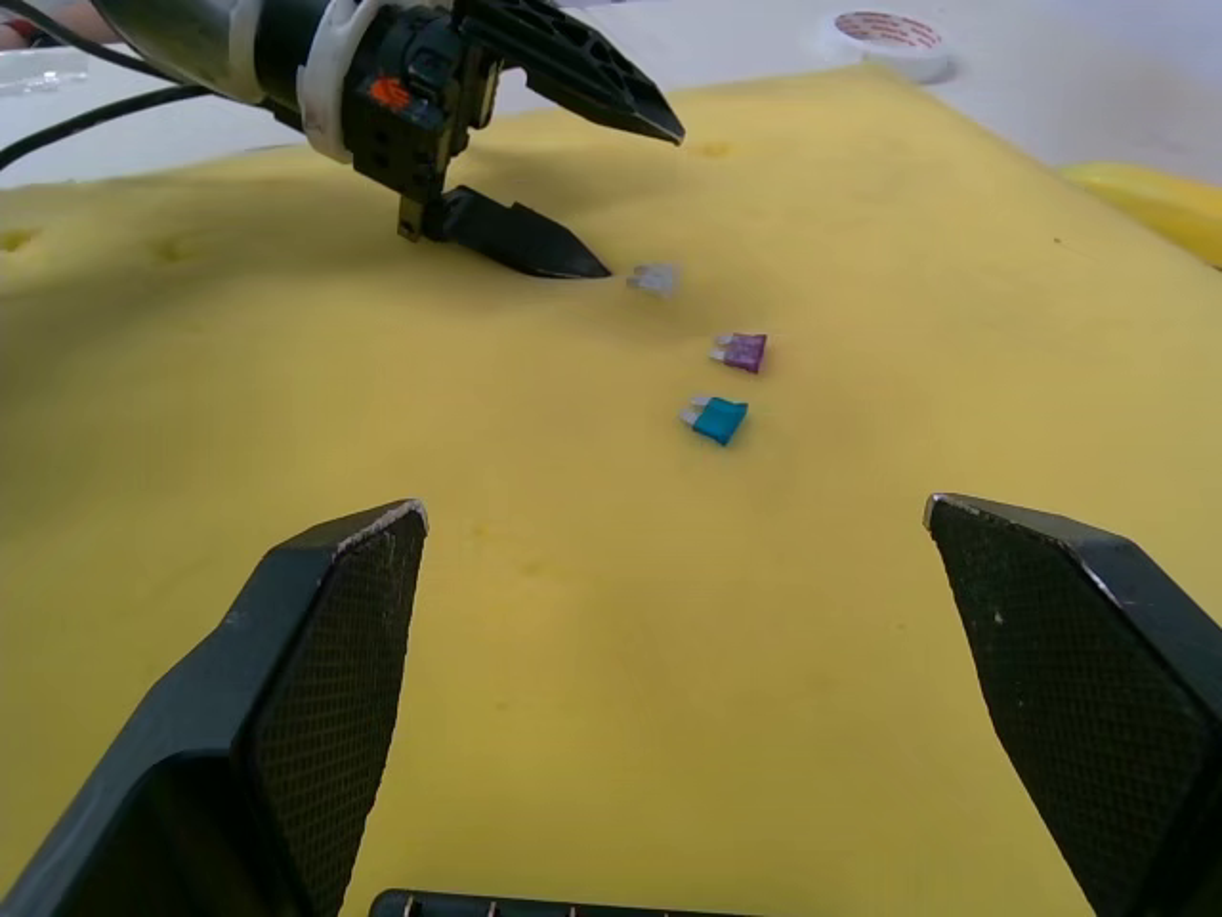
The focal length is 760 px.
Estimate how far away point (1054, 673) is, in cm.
7.6
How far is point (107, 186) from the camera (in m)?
0.32
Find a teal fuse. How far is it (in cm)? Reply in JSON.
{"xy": [715, 419], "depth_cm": 24.2}
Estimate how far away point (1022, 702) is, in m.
0.08
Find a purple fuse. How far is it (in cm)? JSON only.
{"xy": [739, 352], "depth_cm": 26.9}
